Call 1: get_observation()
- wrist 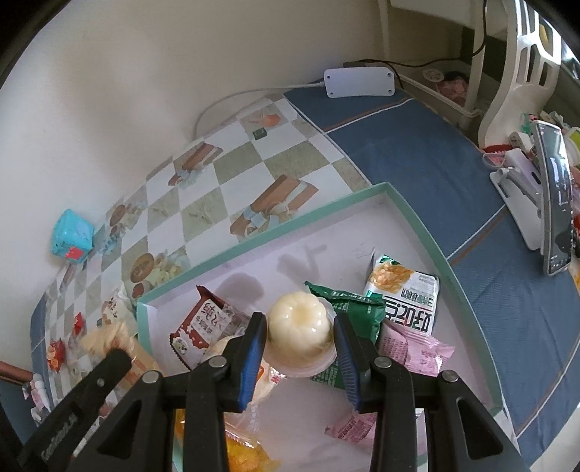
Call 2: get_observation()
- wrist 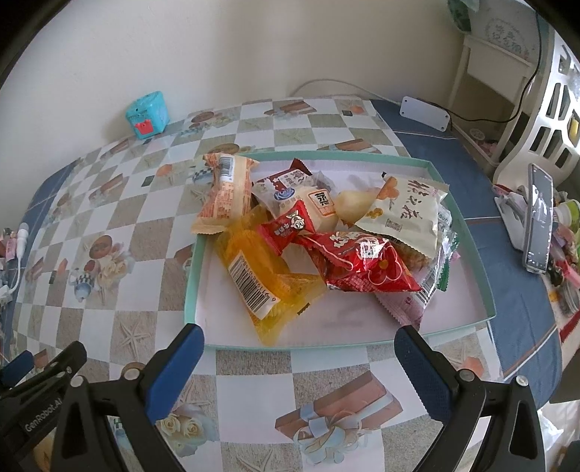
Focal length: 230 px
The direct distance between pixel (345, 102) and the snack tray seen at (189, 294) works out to 485 millimeters.
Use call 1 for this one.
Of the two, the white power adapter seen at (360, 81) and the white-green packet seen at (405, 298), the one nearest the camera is the white-green packet.
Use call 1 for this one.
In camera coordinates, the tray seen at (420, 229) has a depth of 173 millimeters.
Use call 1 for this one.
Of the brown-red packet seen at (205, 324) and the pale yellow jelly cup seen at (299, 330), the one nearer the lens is the pale yellow jelly cup.
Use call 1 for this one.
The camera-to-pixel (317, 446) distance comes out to 130 millimeters.
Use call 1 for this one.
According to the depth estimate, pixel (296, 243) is 224 millimeters from the camera.
